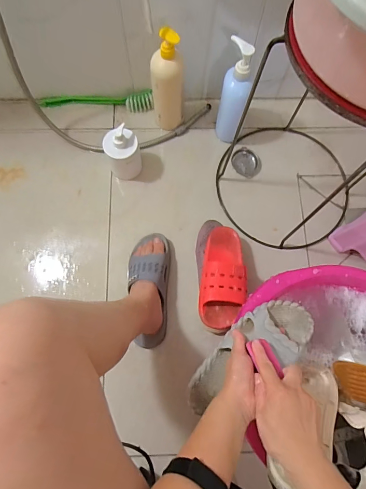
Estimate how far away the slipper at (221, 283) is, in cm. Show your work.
Edge pixels: (213, 220), (218, 333)
Real size across the view: about 24.3 cm
Apparent size = sqrt((218 - 213)^2 + (333 - 220)^2) = 113 px
Focal length: about 320 px
Distance = focal length * real size / apparent size = 320 * 24.3 / 113 = 68.8 cm
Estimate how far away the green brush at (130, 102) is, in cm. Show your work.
Edge pixels: (40, 106), (152, 97)
Real size across the view: about 31.1 cm
Apparent size = sqrt((152 - 40)^2 + (106 - 97)^2) = 112 px
Distance = focal length * real size / apparent size = 320 * 31.1 / 112 = 88.9 cm
